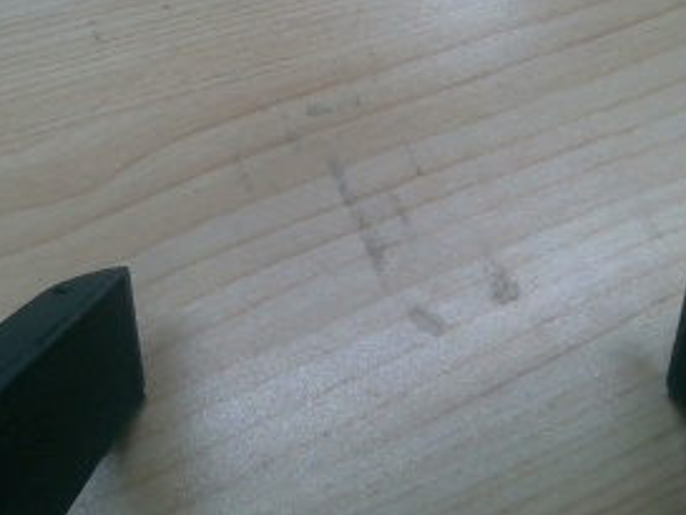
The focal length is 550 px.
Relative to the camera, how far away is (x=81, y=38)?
5.59 inches

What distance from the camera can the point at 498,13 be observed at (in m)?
0.145

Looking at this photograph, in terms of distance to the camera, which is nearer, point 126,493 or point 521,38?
point 126,493

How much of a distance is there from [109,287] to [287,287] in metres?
0.042

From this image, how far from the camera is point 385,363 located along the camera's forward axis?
10.8cm

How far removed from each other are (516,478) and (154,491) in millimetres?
66

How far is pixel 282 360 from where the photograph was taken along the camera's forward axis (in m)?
0.108

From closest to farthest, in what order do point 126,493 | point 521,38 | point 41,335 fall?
point 41,335 < point 126,493 < point 521,38

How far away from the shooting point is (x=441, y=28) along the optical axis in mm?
143

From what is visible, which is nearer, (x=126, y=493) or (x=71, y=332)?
(x=71, y=332)

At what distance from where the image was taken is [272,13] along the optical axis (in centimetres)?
14.5

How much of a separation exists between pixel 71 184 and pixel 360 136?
67 mm

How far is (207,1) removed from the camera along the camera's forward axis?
14.7 centimetres

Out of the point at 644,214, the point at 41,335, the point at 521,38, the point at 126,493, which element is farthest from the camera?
the point at 521,38

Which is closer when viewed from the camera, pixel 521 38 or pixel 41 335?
pixel 41 335

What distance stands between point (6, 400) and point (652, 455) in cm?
10.4

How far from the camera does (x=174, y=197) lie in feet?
0.404

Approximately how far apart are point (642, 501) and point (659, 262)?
0.160ft

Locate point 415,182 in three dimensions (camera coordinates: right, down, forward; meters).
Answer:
(0.017, -0.017, 0.124)

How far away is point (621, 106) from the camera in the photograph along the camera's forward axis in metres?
0.133

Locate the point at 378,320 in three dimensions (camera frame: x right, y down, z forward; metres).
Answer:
(0.007, 0.013, 0.111)

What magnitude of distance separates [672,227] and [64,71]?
15.0cm

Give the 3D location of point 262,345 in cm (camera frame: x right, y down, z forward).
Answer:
(-1.6, 1.8, 10.9)
